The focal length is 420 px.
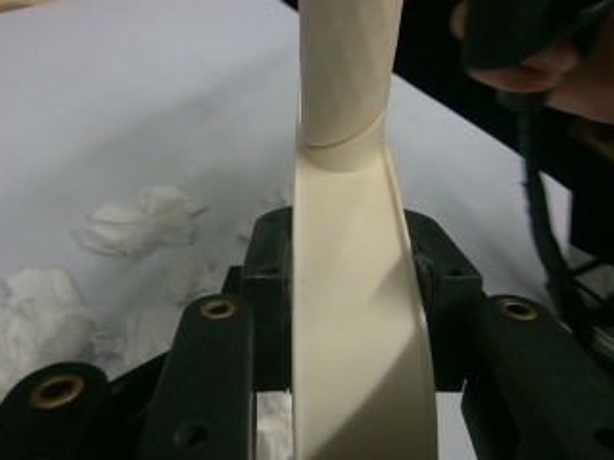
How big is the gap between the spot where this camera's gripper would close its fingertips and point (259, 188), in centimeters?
19.9

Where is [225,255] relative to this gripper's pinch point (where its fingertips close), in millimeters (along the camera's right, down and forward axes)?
(-59, 8, 144)

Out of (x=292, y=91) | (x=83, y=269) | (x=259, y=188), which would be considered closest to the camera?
(x=83, y=269)

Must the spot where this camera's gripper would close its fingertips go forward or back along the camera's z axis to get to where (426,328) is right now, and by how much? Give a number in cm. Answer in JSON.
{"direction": "back", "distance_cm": 3.7}

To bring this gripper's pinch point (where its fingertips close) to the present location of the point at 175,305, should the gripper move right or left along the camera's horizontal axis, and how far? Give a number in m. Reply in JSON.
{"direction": "left", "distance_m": 0.080}

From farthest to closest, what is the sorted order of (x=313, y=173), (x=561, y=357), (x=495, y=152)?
(x=495, y=152), (x=313, y=173), (x=561, y=357)

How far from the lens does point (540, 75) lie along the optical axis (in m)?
0.193

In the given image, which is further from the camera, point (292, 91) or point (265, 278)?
point (292, 91)

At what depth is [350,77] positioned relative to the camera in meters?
0.086

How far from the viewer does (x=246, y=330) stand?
67 millimetres

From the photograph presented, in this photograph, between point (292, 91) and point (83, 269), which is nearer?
point (83, 269)

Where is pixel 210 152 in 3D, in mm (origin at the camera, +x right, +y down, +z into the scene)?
(-72, -58, 309)

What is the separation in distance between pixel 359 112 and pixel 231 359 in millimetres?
59

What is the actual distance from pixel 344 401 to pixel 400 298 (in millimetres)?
22

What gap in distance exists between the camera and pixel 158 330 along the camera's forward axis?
214 mm

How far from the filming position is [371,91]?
0.294ft

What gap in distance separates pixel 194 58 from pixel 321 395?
368 millimetres

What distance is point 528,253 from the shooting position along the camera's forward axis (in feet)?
1.201

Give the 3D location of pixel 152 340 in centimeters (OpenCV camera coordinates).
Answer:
(-7.8, 5.6, 21.0)

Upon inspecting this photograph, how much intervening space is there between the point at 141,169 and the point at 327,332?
0.236 m

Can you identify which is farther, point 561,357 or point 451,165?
point 451,165

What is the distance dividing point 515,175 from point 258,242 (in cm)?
42.5

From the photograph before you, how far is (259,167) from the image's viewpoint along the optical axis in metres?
0.318

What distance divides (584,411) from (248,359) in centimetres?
4.4

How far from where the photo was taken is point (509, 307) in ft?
0.244

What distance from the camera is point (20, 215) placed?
0.743 feet

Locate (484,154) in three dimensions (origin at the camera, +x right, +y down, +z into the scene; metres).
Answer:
(0.189, -0.081, 0.445)
